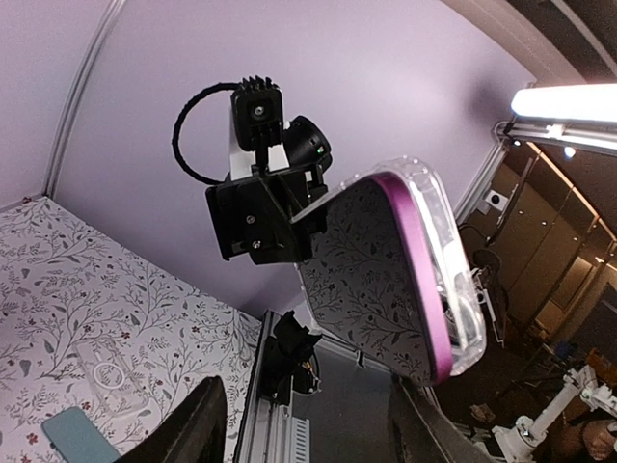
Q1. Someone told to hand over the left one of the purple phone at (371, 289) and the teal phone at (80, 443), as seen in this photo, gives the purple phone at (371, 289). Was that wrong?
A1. yes

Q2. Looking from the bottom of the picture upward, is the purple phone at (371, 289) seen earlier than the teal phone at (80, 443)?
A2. no

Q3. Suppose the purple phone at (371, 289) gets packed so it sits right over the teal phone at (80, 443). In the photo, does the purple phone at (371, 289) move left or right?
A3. left

